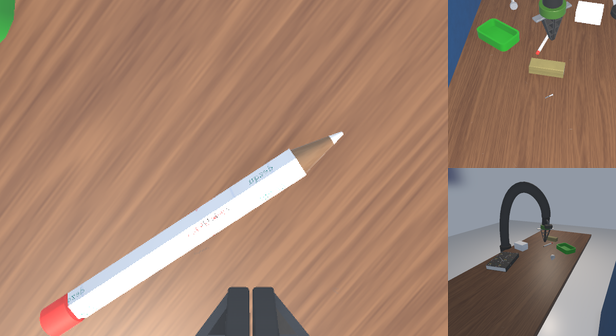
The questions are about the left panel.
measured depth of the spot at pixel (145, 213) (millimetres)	161
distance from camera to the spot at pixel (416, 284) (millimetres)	168
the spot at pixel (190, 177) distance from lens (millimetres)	158
